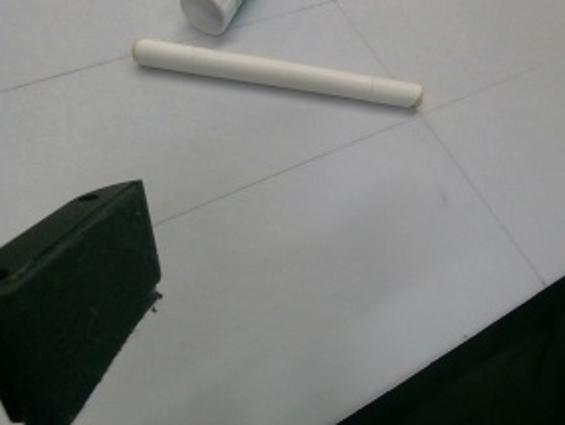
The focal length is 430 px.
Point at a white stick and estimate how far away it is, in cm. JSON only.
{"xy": [171, 56], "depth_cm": 20.9}
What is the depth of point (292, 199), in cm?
19.8
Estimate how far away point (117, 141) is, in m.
0.195
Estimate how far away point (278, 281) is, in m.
0.182
